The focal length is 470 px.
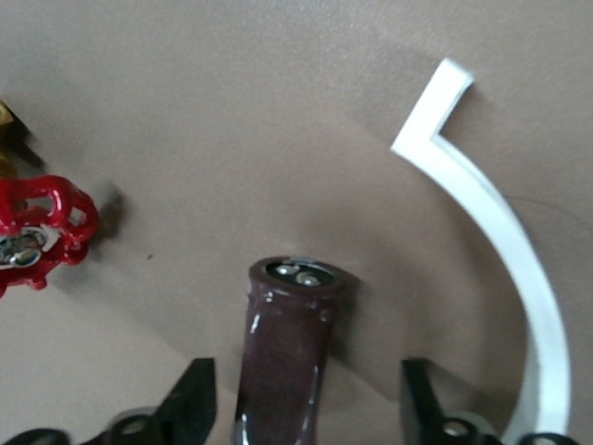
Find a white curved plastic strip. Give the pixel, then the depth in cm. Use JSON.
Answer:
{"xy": [514, 275], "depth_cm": 11.7}

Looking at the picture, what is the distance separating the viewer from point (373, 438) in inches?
6.35

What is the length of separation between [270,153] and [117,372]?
10.9 cm

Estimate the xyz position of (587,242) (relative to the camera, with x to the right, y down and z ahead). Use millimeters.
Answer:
(83, 6, 128)

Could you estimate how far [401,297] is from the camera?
0.488 ft

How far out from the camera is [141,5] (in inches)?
6.20

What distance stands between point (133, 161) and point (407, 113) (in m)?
0.096

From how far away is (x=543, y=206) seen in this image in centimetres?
13.0

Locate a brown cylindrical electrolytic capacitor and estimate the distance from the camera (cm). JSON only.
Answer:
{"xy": [287, 360], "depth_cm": 13.8}

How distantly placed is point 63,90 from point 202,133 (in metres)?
0.056

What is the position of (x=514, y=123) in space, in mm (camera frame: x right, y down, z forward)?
(62, -28, 128)

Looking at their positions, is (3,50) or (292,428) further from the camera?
(3,50)

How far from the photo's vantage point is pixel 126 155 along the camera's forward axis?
17.0 cm

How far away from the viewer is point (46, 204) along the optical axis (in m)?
0.157

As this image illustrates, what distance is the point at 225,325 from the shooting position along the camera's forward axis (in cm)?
17.1

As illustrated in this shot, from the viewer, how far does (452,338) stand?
14.6 centimetres

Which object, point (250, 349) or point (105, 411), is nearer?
point (250, 349)

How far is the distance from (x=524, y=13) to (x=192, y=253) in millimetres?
128

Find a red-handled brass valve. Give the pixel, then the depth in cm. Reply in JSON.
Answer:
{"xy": [4, 226], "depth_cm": 14.2}

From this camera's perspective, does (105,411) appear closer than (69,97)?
No
